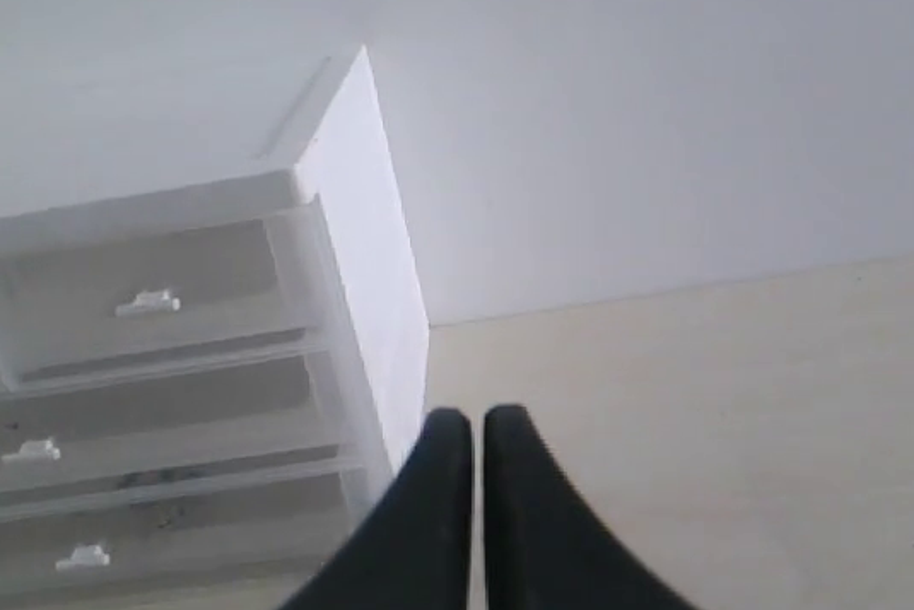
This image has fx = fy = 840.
With respect to the fingers, the drawer at (4,446) is located on the left.
Horizontally, the small white tab handle at (156,301) is offset from the gripper to the left.
Measured from the camera, the drawer at (4,446) is 453 mm away.
